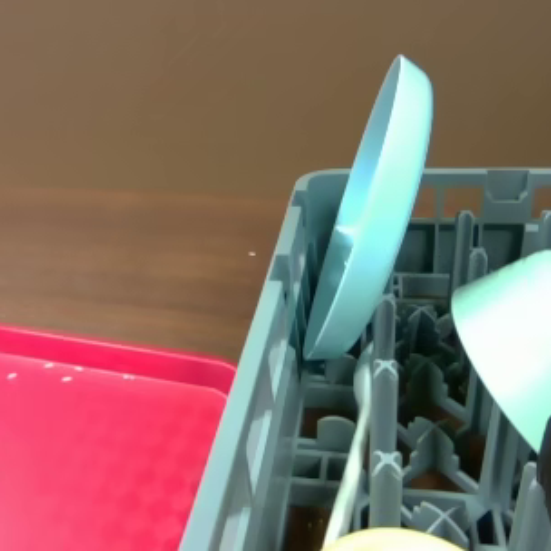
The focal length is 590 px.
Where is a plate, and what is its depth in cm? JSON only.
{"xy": [374, 209], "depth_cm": 26.8}
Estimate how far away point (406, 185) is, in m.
0.269
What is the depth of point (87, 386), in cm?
38.8
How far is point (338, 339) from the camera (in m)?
0.290
